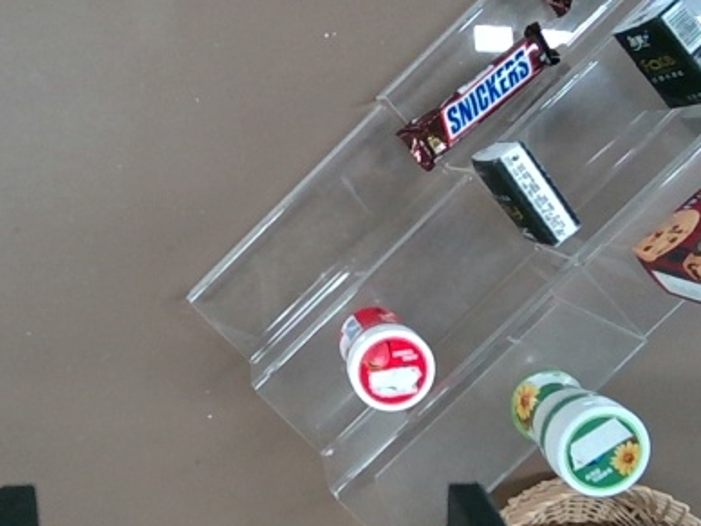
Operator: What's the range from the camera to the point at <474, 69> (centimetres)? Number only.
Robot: 59.3
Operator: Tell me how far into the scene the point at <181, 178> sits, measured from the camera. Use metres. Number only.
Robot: 0.580
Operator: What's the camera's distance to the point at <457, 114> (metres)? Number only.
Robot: 0.509
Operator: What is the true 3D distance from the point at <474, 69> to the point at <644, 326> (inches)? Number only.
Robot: 9.4
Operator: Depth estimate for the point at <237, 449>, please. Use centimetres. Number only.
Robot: 61.7
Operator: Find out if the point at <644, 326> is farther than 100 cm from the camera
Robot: No
